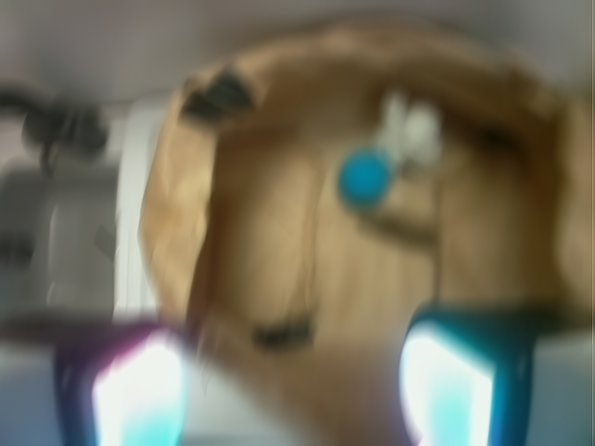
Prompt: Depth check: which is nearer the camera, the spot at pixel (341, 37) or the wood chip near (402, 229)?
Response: spot at pixel (341, 37)

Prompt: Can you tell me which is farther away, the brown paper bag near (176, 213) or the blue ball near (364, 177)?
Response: blue ball

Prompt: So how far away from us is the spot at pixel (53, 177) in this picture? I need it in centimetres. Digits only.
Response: 31.4

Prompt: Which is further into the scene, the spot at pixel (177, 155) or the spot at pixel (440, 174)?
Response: spot at pixel (440, 174)

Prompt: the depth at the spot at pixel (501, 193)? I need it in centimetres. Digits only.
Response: 23.2

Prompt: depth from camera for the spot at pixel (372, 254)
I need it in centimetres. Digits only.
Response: 25.0

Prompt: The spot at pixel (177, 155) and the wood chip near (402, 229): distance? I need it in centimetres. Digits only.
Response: 17.6

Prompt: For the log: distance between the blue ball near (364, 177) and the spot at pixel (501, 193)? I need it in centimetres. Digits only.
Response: 11.4

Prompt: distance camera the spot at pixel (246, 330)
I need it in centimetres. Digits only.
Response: 24.6

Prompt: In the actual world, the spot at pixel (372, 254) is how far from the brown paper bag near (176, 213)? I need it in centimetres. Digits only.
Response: 16.3

